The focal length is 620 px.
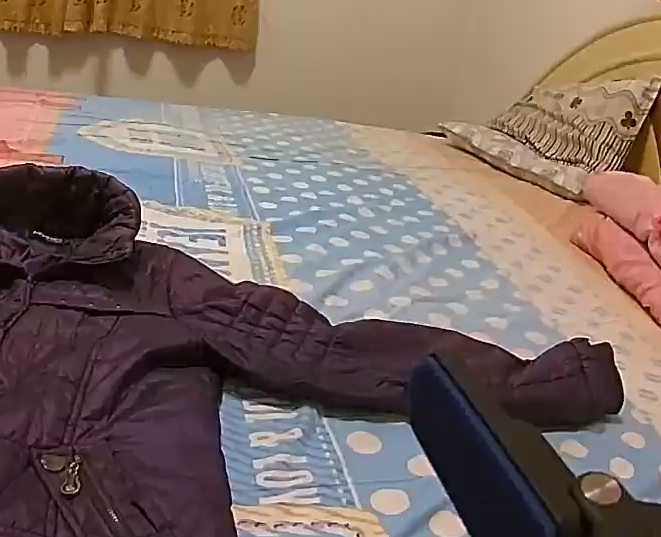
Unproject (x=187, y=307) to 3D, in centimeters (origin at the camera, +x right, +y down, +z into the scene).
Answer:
(-12.8, 3.6, 55.7)

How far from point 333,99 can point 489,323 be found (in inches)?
67.70

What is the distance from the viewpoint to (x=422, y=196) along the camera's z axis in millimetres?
1143

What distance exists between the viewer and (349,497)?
0.423 m

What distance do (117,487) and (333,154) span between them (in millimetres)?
1042

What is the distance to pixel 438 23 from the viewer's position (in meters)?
2.294

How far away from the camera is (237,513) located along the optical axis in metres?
0.387

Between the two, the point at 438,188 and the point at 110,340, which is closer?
the point at 110,340

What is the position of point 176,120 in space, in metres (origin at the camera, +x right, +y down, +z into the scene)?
(-0.336, -0.327, 1.320)

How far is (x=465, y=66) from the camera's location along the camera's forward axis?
7.757ft

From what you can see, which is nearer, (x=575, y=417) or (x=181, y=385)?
(x=181, y=385)

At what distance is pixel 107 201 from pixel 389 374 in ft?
1.171

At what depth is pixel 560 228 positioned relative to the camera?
1.138 m

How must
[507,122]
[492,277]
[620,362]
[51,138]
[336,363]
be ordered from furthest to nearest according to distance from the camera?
[507,122] > [51,138] > [492,277] > [620,362] > [336,363]

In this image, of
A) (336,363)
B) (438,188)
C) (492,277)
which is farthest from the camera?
(438,188)

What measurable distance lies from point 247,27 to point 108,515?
1.994 m

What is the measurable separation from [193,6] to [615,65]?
1.394m

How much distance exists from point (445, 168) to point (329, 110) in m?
1.044

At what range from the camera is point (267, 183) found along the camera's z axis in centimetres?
104.4

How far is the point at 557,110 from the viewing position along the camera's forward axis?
1.536 meters

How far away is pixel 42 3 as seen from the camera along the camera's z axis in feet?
5.960

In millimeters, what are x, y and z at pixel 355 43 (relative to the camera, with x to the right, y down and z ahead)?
(118, -822, 2228)

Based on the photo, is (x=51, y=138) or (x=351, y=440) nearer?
(x=351, y=440)
